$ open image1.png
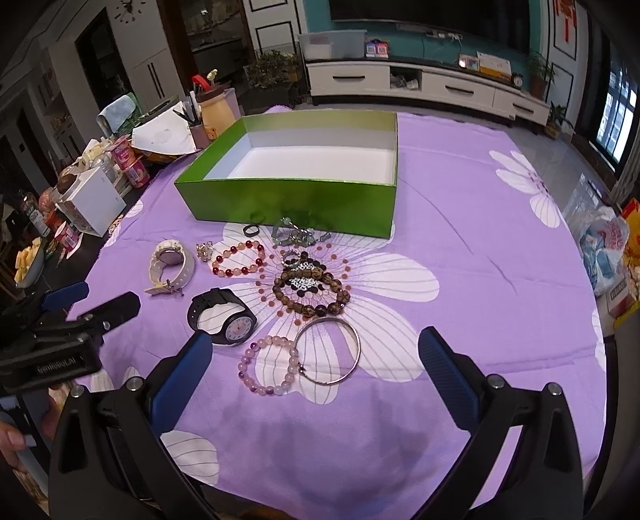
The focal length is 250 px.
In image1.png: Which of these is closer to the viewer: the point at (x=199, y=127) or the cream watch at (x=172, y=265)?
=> cream watch at (x=172, y=265)
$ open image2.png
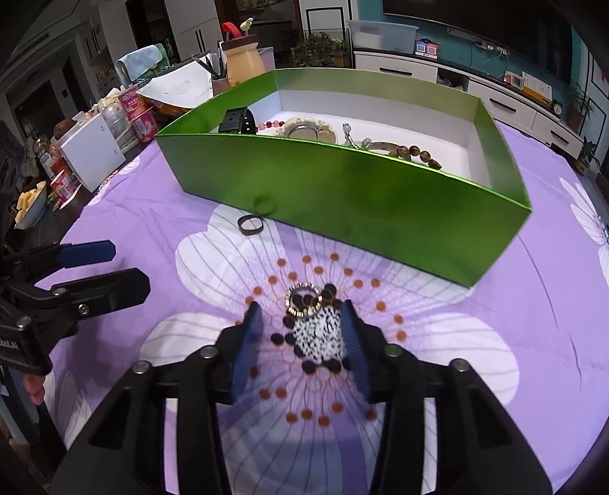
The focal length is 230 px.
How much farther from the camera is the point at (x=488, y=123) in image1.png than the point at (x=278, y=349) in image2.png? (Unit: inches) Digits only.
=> 49.5
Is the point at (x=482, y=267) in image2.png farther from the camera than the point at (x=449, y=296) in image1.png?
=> No.
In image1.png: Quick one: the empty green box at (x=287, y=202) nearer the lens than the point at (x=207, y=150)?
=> Yes.
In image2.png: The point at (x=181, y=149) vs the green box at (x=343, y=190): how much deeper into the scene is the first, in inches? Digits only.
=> 1.6
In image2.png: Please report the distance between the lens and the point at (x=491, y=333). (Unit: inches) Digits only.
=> 4.1
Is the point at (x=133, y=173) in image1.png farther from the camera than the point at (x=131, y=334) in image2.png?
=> Yes.
